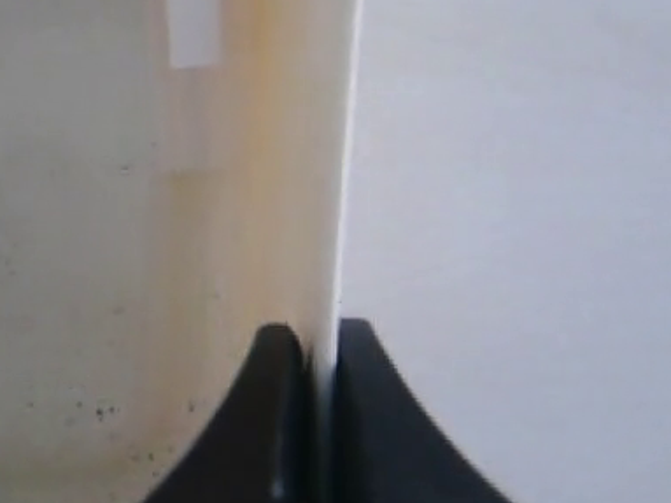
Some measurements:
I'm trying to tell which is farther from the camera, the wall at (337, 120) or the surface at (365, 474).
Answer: The wall at (337, 120)
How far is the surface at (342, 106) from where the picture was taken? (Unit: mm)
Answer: 254 mm
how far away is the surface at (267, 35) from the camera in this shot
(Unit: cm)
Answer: 24.9 cm
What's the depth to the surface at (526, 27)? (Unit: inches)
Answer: 10.4 in
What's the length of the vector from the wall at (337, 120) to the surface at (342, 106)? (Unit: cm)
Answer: 0.5 cm
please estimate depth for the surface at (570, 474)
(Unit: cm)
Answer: 27.0 cm
